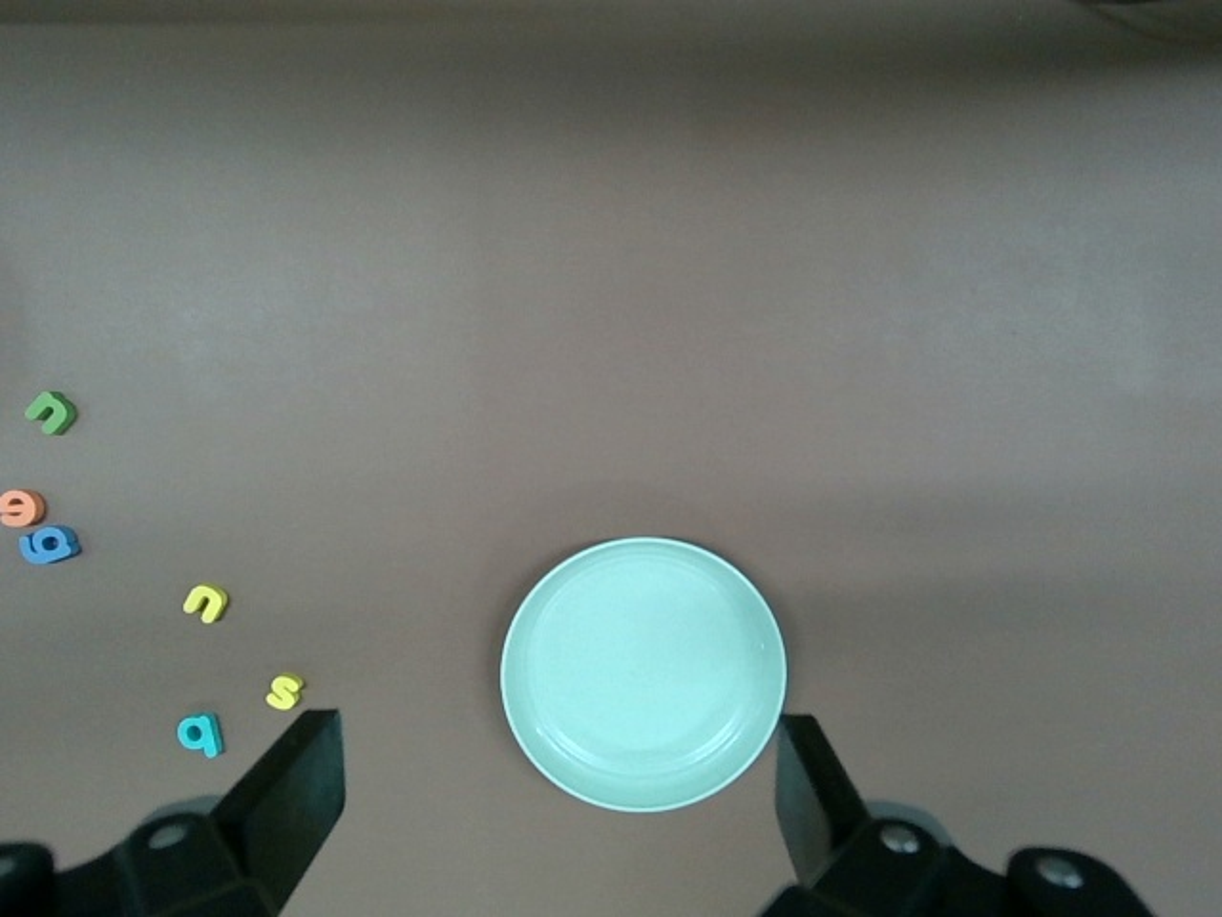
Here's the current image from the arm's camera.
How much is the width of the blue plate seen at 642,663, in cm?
Somewhere near 19.8cm.
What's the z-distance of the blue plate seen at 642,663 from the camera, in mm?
Maybe 534mm.
